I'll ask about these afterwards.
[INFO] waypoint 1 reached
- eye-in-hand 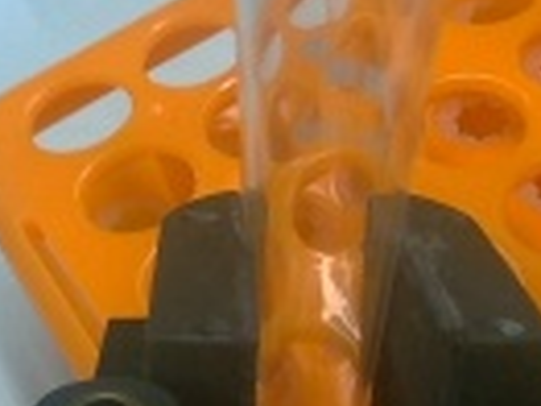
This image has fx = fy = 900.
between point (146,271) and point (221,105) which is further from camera point (221,105)
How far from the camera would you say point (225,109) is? 15 cm
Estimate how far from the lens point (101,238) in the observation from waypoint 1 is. 13 cm
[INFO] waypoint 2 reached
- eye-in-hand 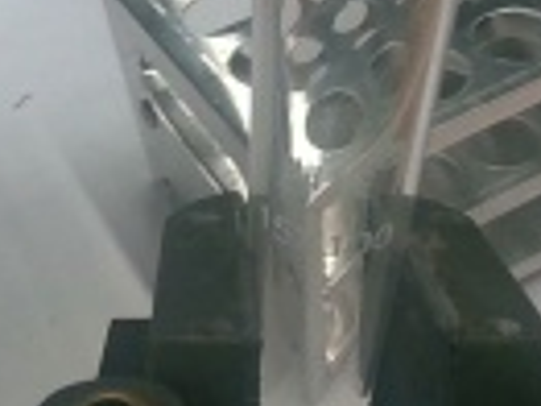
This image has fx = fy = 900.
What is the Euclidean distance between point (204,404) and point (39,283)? 20 cm
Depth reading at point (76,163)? 30 cm
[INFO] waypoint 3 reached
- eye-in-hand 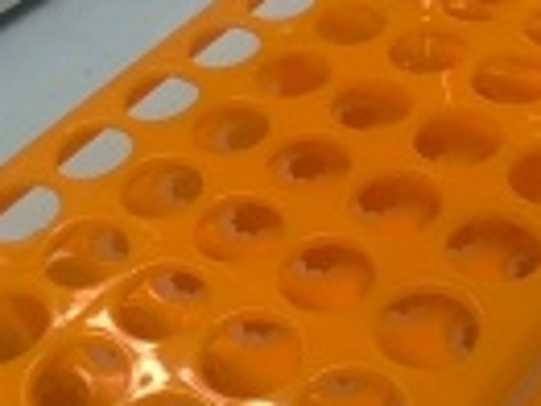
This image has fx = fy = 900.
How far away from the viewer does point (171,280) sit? 18 cm
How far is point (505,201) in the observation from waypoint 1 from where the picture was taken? 13 cm
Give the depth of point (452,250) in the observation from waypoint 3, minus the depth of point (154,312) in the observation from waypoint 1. 9 cm
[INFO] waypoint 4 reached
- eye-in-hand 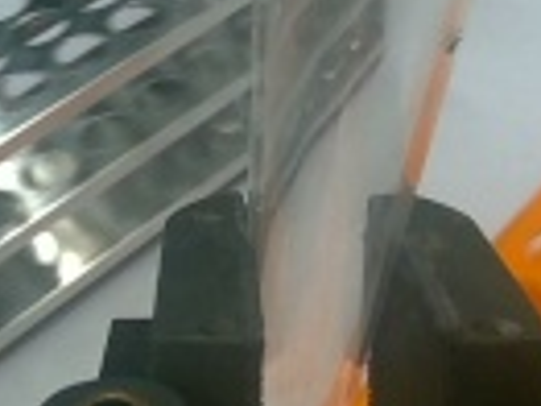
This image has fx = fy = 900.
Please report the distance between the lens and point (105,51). 27 cm
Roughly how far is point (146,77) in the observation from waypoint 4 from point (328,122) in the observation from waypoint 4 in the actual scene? 24 cm
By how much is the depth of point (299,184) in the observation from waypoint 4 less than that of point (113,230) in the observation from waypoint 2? 20 cm
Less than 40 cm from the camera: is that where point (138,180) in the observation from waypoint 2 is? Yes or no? yes
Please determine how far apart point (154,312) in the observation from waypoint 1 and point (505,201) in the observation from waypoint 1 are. 6 cm
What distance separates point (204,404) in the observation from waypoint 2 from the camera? 8 cm
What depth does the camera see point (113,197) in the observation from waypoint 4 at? 29 cm
